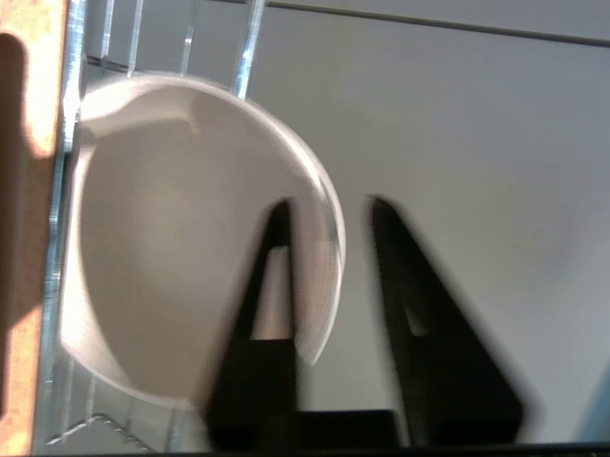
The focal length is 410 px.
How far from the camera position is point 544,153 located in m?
0.223

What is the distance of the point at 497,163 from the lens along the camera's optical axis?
0.768ft

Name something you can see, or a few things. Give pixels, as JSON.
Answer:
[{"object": "bowl", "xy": [162, 241]}]

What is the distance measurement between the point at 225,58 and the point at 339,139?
0.105 m

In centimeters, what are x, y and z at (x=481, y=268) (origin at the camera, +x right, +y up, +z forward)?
(10.5, -2.4, 24.8)

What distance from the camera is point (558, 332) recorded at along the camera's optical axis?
0.772ft

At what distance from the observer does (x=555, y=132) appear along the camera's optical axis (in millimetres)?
220

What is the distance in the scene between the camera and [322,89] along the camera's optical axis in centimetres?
27.0

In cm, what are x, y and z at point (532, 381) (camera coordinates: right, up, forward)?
(13.7, -9.3, 24.7)

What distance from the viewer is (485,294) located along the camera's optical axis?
9.83 inches

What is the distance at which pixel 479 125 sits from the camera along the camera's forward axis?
23.5 centimetres

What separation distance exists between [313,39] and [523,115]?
0.444 feet

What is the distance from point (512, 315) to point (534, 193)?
0.241 feet

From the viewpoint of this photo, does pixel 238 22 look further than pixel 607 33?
Yes

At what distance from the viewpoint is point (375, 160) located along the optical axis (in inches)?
10.37

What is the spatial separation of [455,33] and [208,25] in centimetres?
17.1

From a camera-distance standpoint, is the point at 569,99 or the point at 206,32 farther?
the point at 206,32

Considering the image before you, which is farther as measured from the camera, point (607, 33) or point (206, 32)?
point (206, 32)
